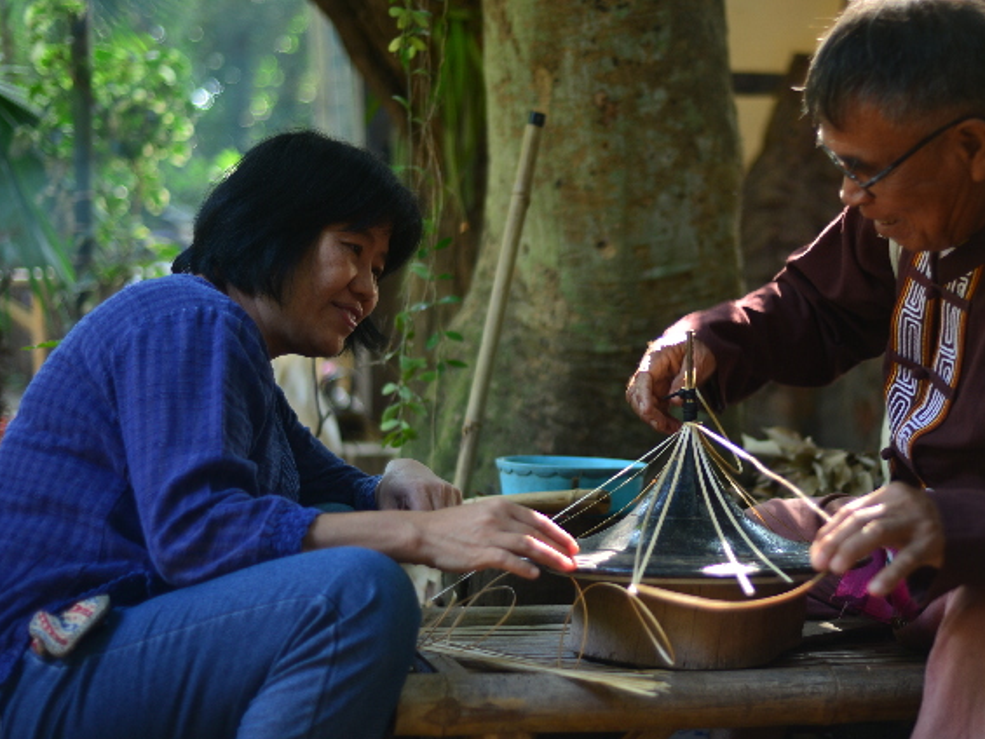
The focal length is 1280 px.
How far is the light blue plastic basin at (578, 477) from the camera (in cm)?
311.7
